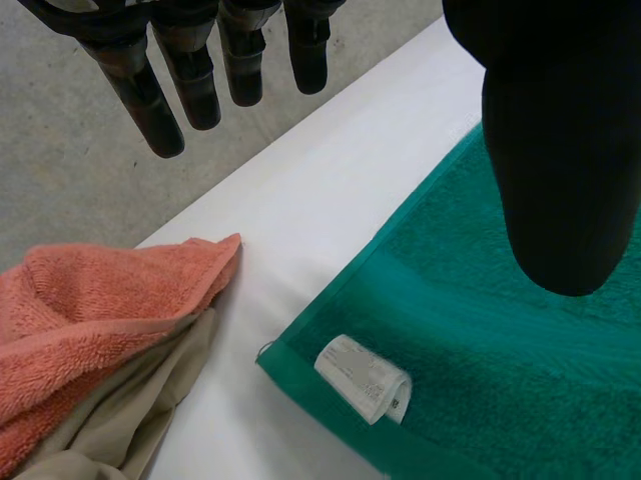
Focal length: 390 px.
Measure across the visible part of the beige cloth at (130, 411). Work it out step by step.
Physical size: about 4.9 cm
Endpoints: (102, 384), (159, 439)
Apparent size = sqrt((159 - 102)^2 + (439 - 384)^2) = 79 px
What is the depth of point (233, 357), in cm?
27.0
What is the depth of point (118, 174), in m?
0.589
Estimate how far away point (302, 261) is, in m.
0.325
